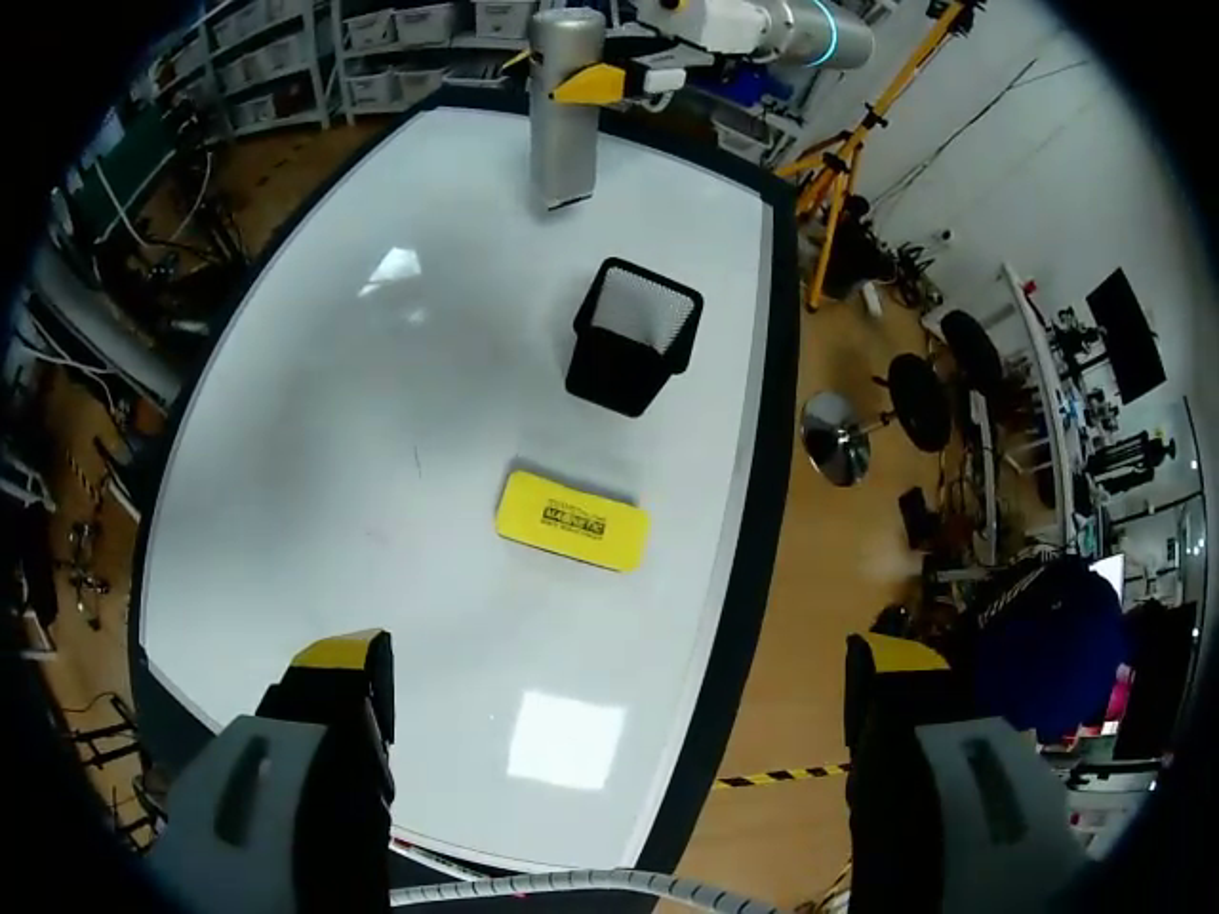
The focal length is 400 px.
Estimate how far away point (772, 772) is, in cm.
102.9
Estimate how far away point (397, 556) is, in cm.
27.4
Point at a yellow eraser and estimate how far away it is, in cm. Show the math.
Position in the image: (547, 515)
Opposite edges: (501, 500), (644, 545)
Apparent size = √((644 − 501)² + (545 − 500)²) = 150 px
Actual size ≈ 11.0 cm
Depth = focal length × actual size ÷ apparent size = 400 × 11.0 ÷ 150 = 29.3 cm
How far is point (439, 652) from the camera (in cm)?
26.4
